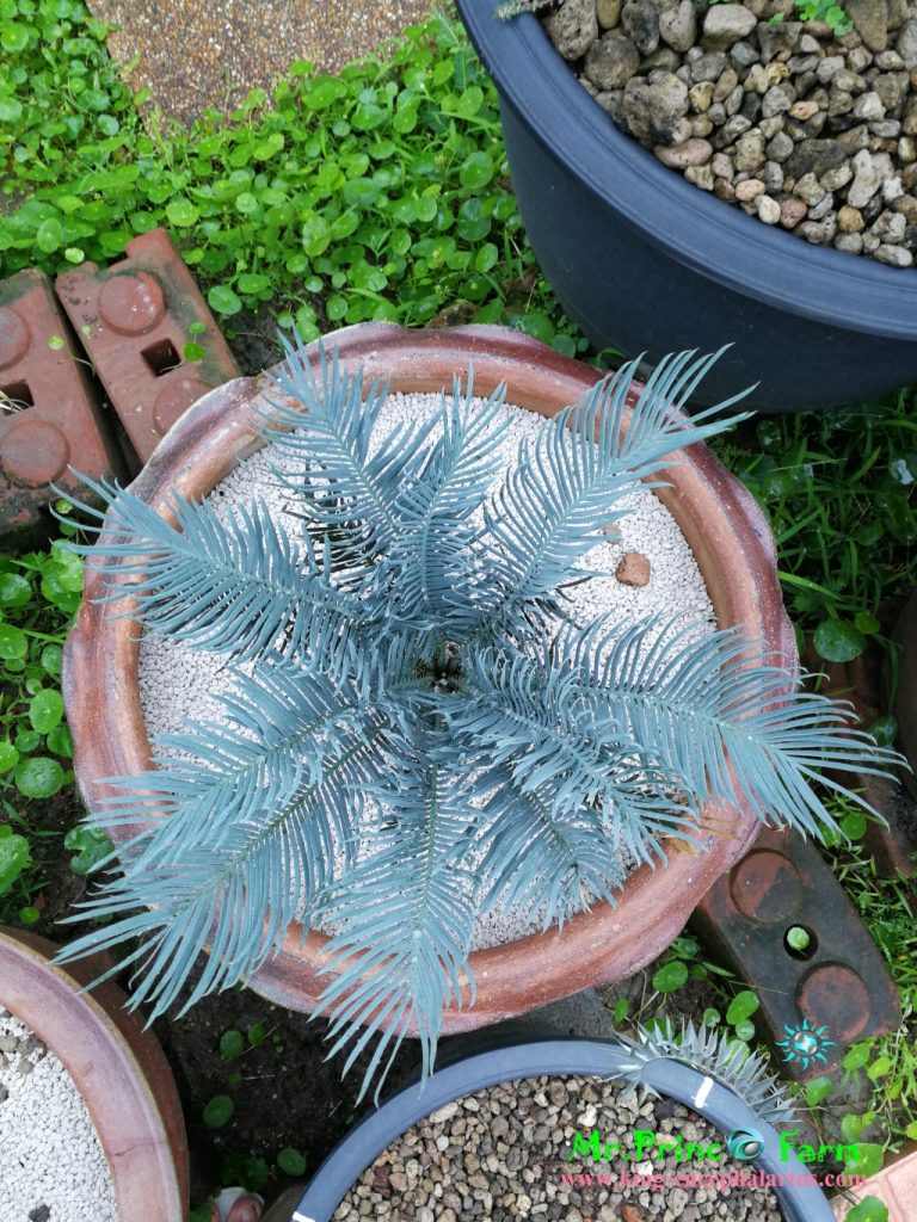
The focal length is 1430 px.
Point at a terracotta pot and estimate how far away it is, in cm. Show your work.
Location: (543, 393)
Edges: (182, 421), (709, 886)
Size in pixels = √((709 − 182)² + (886 − 421)²) = 703 px
True size ≈ 48.0 cm
Depth = focal length × true size / size in pixels = 1430 × 48.0 / 703 = 97.6 cm
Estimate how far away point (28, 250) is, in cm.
124.3
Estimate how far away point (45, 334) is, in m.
1.194
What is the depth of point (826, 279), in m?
0.926
